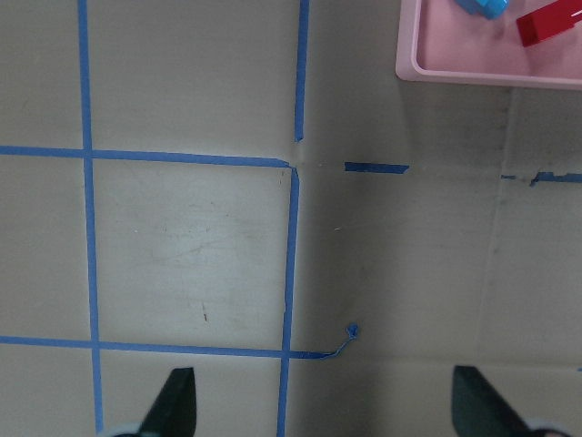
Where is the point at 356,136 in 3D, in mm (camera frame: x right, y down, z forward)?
(71, -95, 478)

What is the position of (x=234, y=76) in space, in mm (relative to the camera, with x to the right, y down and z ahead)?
(-65, -159, 466)

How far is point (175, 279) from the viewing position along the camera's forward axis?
51.3 centimetres

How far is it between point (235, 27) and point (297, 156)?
6.02 inches

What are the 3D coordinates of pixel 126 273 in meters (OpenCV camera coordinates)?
(-0.202, 0.065, 0.512)

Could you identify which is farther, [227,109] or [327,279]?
[327,279]

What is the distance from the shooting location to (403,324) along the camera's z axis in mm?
523

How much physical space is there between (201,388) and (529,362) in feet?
1.375

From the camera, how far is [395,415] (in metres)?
0.549

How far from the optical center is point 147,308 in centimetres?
52.1

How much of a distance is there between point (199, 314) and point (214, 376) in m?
0.086

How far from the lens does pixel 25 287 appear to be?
515mm

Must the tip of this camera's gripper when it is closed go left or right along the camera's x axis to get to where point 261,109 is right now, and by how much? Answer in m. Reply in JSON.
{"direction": "left", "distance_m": 0.048}

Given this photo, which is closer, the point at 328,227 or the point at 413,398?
the point at 328,227

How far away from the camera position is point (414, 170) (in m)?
0.486

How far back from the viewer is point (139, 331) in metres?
0.527

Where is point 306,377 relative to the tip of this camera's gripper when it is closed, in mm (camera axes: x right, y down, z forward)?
(4, 143, 378)

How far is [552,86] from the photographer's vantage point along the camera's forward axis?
1.267ft

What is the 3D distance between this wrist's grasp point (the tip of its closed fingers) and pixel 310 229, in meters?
0.343

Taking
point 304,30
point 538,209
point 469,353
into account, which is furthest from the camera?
point 469,353

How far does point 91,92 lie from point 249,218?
0.740 feet

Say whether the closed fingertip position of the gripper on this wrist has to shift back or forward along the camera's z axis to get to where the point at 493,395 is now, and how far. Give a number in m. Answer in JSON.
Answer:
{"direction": "back", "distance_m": 0.038}

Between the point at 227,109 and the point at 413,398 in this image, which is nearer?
the point at 227,109

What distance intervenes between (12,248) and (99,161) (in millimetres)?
154

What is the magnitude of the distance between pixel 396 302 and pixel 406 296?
0.014 m

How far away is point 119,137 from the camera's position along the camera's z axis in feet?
1.573

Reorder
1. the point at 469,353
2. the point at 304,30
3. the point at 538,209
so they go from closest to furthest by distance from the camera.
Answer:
the point at 304,30, the point at 538,209, the point at 469,353
